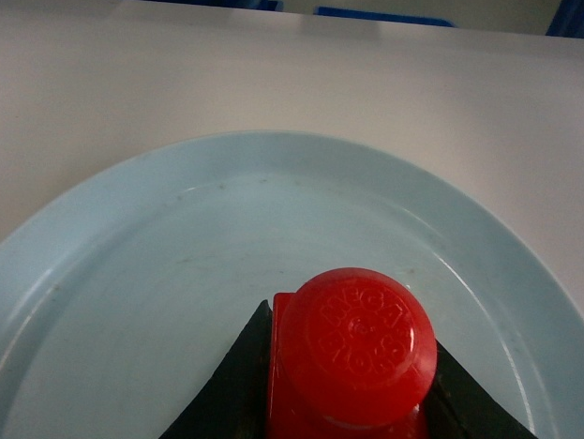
Estimate how far the point at x=306, y=216 lies from the point at x=41, y=14 in the physical scene. Measure in inches. No need to be exact.
approximately 9 inches
Of the pale blue plate located at x=158, y=276 and the point at x=378, y=161, which sits deeper in the scene?
the point at x=378, y=161
What's the depth of the point at x=118, y=379 in this frame in inches? No need to be exact.
approximately 4 inches
How far does the point at x=216, y=150 lie from the point of view of this shot in inches? No need to be exact.
approximately 6 inches
Range to the point at x=306, y=216 in inches? No need to be exact.
approximately 6 inches
